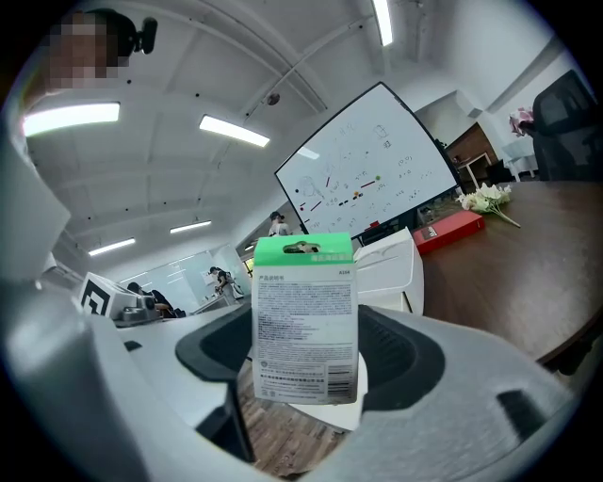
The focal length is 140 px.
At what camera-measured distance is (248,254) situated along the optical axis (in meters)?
5.186

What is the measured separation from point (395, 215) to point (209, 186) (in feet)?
15.238

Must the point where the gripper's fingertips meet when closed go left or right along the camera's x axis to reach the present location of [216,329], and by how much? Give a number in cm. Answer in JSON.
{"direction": "left", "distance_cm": 3.4}

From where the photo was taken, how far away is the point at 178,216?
3862mm

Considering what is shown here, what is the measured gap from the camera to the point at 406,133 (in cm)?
67.3

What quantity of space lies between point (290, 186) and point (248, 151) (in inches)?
117.07

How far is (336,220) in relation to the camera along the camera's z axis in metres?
1.111

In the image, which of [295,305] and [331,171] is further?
[331,171]

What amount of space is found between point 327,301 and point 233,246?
236.93 inches

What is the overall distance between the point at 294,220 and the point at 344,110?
351.7cm

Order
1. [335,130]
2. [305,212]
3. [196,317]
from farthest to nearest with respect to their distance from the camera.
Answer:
[305,212], [335,130], [196,317]

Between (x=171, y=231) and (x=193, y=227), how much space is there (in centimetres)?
71.7

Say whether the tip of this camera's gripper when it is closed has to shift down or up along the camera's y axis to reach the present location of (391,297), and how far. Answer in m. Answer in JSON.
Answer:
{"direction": "down", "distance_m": 0.064}

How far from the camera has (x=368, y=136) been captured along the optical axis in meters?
0.809

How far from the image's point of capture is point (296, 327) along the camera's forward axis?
0.263 feet

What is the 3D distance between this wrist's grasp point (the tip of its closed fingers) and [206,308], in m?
4.836

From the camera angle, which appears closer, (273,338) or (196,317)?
(196,317)

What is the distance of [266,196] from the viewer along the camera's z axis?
404.9 centimetres

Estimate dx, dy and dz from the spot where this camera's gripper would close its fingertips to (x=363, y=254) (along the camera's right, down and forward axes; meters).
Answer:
(0.258, 0.021, 0.452)

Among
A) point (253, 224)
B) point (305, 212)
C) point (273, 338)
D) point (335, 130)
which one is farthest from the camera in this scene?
point (253, 224)

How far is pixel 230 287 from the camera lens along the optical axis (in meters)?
3.660

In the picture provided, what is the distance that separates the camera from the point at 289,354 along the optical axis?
0.075m

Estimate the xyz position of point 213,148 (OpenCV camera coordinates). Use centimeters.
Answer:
(-205.6, -204.4, 264.6)

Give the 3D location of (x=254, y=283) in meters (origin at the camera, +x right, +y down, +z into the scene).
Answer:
(-0.032, 0.032, 0.091)

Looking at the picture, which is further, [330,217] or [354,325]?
[330,217]

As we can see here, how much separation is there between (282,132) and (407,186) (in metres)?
3.496

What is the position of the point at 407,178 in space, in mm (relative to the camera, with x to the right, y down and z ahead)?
(679, -378, 759)
